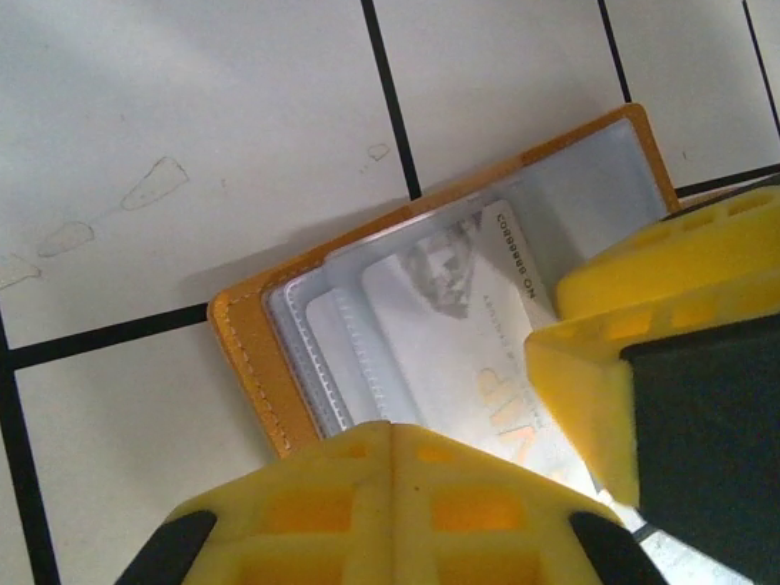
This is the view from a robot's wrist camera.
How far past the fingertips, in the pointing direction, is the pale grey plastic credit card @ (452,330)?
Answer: Along the gripper's pointing direction, the pale grey plastic credit card @ (452,330) lies ahead of the fingertips by 1.8 in.
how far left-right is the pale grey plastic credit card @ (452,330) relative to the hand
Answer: With respect to the gripper tips, the lateral displacement of the pale grey plastic credit card @ (452,330) is 0.7 in right.
